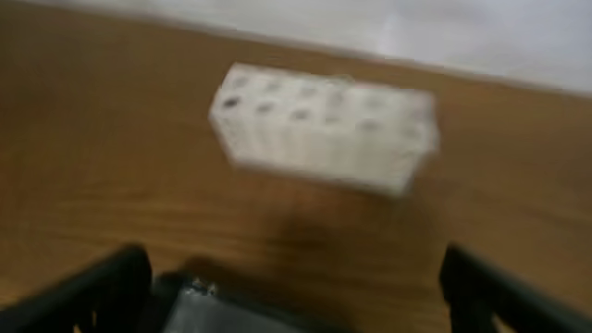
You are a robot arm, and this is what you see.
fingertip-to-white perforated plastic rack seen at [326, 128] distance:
17 cm
